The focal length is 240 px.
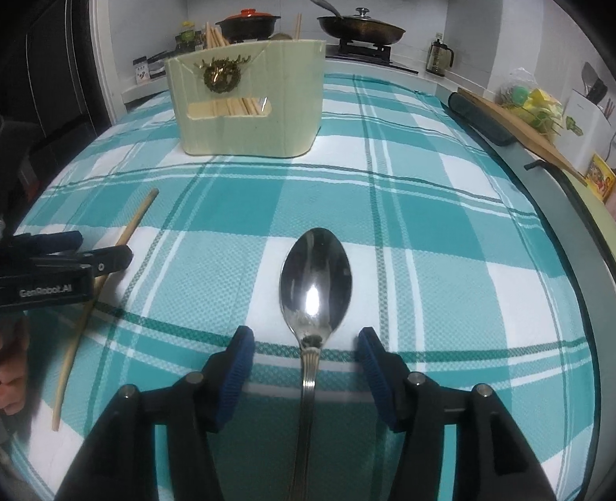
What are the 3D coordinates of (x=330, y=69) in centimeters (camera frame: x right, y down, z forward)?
(6.1, -49.0, 51.4)

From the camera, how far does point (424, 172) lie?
0.766 feet

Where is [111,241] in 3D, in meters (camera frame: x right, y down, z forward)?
(-0.175, -0.012, 0.162)

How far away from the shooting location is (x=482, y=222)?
0.621 feet

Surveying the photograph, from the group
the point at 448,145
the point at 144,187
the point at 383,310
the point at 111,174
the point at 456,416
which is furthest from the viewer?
the point at 448,145

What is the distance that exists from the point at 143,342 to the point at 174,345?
0.023 metres

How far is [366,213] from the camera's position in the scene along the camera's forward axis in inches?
7.29

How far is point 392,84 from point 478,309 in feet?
2.102

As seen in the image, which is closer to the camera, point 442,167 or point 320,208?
point 320,208

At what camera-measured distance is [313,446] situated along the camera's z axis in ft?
0.283

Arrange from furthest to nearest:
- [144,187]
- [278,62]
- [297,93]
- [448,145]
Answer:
[448,145] → [144,187] → [297,93] → [278,62]

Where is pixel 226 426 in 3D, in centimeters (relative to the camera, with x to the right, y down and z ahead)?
(-4.0, 8.5, 9.0)

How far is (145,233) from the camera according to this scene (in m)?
0.166

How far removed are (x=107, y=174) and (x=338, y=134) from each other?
12.67 inches

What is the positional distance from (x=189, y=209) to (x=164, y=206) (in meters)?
0.029

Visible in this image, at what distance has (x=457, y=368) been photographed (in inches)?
4.29

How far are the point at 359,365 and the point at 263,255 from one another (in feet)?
0.298

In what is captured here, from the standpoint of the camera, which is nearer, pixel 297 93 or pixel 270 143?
pixel 297 93

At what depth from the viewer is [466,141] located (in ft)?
1.092

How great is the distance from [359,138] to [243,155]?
0.141 metres

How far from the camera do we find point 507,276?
15.0 cm

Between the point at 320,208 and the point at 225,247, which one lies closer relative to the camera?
the point at 225,247

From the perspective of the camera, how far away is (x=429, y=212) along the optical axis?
0.191 m
